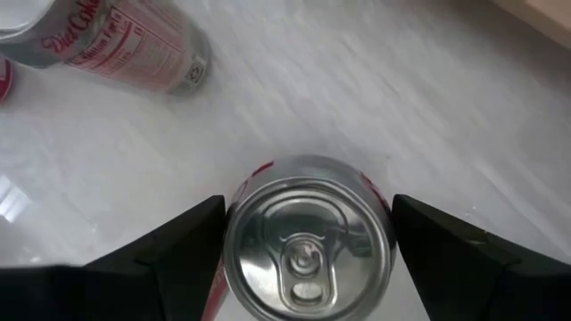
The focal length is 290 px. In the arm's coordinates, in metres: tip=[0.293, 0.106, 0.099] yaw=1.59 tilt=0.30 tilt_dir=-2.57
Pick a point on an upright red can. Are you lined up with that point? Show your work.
Upright red can: at (307, 241)
Going straight down, the gripper lands at: (310, 209)
Error right in the image: about 0.000 m
Error up in the image: about -0.007 m
Image right, in the arm's axes = (cos(yaw), sin(yaw)) = (cos(1.59), sin(1.59)) = (-0.019, 1.000)
Image up, in the arm's axes = (-sin(yaw), cos(yaw)) = (-1.000, -0.019)
Move = error right * image right + error up * image up = 0.000 * (-0.019, 1.000) + (-0.007) * (-1.000, -0.019) = (0.007, 0.000) m
New position = tip + move = (0.293, 0.106) + (0.007, 0.000) = (0.300, 0.106) m
Distance to move = sqrt(0.007^2 + 0.000^2) = 0.007 m
Lined up (within 0.02 m)? 0.007 < 0.02, so yes
